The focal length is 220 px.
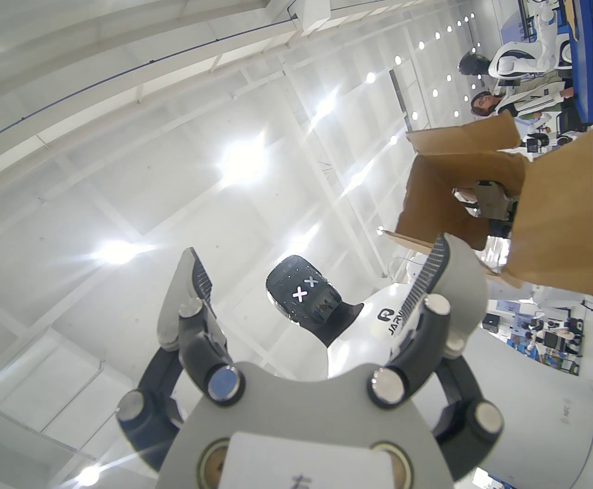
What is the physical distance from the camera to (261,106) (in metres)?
4.101

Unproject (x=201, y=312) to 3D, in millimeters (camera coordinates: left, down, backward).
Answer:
(39, 29, -81)

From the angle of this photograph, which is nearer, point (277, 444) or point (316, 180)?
point (277, 444)

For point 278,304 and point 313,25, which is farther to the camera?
point 313,25

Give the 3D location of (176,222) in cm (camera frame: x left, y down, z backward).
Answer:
(215.3, -21.0, -359.1)

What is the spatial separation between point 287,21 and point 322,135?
2180 mm

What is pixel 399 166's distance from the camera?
5.903 m

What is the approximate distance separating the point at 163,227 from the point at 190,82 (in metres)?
2.527

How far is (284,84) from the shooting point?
428.3 centimetres

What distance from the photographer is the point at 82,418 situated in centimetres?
303.2

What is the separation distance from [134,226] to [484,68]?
4.752 meters

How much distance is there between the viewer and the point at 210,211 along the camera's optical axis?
3782mm

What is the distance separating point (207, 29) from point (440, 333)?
541.0 centimetres

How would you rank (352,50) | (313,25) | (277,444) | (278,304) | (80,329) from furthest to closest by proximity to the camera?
(352,50) > (313,25) > (80,329) > (278,304) > (277,444)

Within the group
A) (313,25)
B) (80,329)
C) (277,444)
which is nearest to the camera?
(277,444)

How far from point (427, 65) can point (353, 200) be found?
4.756 metres

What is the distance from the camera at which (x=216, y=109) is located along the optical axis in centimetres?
378.6

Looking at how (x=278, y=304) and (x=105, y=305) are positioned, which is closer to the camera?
(x=278, y=304)

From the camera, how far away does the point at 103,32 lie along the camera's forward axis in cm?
277.1

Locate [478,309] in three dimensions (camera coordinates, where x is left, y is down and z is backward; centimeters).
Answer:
(-6.2, 2.7, -7.9)

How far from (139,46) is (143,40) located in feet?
0.385

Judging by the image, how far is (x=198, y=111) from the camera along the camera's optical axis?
365.0cm

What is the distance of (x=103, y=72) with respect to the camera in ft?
9.737
